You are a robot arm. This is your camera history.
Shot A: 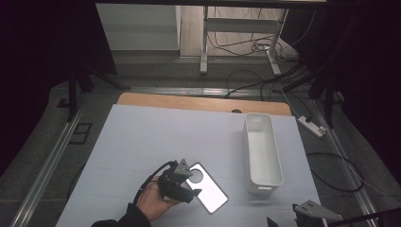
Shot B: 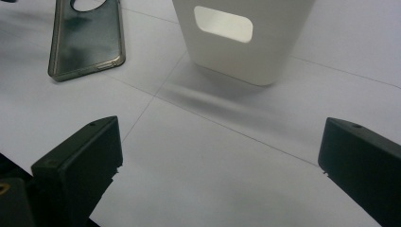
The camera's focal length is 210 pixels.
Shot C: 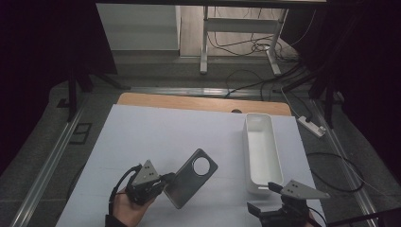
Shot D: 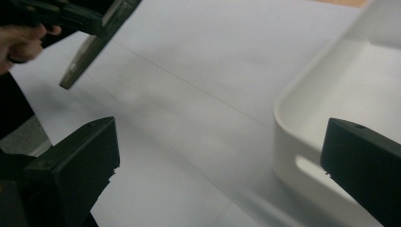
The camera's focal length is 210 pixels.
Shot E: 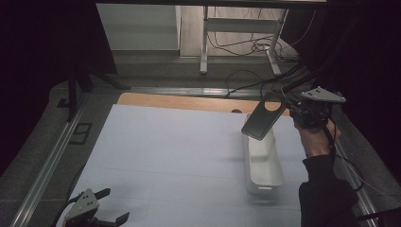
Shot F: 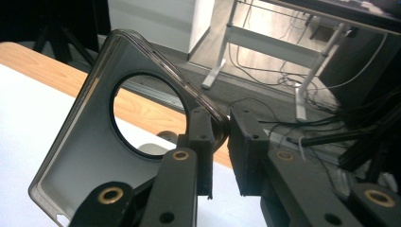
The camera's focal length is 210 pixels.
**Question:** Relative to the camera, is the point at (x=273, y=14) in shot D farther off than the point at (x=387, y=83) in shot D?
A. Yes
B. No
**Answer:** A

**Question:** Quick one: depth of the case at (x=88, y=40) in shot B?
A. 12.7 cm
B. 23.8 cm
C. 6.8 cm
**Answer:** B

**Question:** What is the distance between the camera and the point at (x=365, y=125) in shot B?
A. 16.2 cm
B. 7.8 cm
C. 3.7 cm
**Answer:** A

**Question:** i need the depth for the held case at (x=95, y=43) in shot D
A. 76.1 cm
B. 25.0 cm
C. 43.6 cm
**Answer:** B

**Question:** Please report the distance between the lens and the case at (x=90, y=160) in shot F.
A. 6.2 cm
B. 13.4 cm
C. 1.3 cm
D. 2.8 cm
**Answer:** B

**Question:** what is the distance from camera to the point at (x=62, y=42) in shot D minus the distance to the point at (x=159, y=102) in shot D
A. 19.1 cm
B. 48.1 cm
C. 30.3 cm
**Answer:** A

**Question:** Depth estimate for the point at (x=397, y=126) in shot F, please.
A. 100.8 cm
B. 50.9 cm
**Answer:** A

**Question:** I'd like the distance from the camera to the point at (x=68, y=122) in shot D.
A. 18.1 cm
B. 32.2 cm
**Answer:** B

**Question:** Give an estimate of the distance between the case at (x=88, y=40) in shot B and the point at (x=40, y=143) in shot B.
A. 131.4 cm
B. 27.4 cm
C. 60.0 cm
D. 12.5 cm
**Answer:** D

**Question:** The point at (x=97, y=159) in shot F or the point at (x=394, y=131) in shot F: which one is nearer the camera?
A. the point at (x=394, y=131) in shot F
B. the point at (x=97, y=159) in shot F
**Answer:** B

